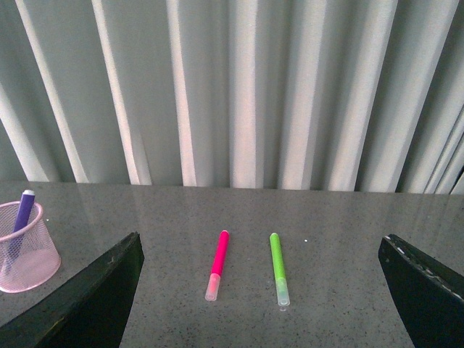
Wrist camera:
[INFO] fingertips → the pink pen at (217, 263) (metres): 0.354
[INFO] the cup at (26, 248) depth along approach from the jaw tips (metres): 0.206
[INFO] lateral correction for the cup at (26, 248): left
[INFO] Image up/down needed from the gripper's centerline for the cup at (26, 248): down
